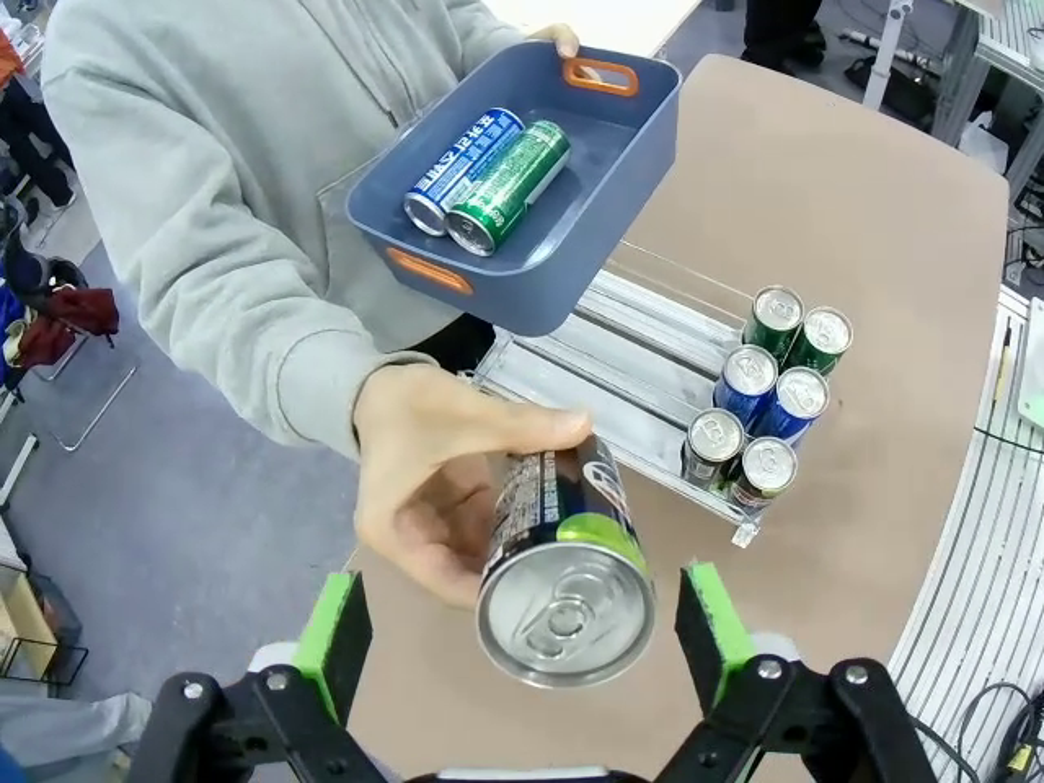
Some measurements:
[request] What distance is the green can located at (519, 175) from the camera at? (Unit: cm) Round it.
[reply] 47 centimeters
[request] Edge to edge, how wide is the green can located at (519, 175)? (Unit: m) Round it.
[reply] 0.05 meters
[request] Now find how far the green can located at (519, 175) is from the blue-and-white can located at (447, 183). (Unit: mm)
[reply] 61 millimeters
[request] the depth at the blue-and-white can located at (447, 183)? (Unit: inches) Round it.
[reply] 19 inches
